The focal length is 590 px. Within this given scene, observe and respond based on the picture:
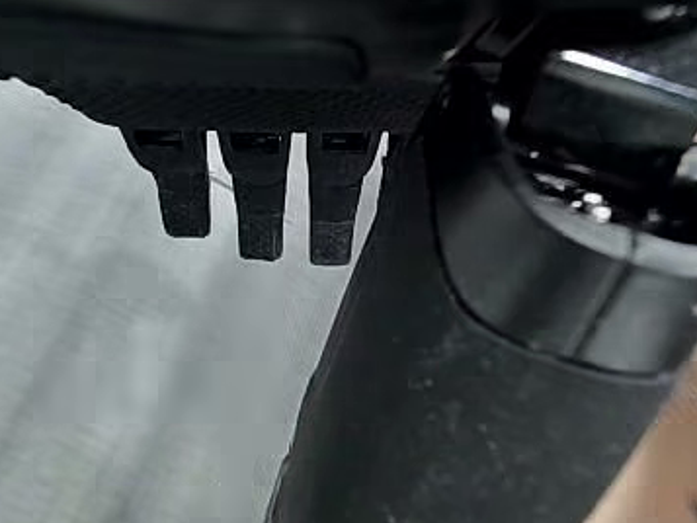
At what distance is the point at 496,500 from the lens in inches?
3.13

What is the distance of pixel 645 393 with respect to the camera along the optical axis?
7.0cm

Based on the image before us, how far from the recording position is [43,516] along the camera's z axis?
531mm

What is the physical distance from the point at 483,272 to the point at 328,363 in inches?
1.35

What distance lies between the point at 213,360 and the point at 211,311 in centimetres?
5.2

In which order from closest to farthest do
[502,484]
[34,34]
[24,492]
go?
[34,34]
[502,484]
[24,492]

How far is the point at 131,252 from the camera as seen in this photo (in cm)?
61.1

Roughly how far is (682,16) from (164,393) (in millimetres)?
605

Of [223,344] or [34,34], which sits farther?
[223,344]

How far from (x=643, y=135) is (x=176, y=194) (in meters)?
0.104

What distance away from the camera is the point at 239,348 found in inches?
25.43

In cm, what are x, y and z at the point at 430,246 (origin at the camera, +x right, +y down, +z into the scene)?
(0.9, -0.2, 6.7)

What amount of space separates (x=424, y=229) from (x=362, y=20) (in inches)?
0.95

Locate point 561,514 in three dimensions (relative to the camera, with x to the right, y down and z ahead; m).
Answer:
(0.027, 0.032, 0.080)

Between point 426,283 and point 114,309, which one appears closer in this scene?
point 426,283

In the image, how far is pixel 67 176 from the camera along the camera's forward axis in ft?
1.950

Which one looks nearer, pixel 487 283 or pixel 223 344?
pixel 487 283

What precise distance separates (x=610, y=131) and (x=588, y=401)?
0.099 feet

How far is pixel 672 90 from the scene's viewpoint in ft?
0.202

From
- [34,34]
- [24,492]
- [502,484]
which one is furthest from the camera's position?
[24,492]

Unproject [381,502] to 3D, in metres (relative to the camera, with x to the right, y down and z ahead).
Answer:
(0.004, 0.033, 0.084)

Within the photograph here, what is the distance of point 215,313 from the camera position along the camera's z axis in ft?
2.104

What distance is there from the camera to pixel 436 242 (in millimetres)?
67
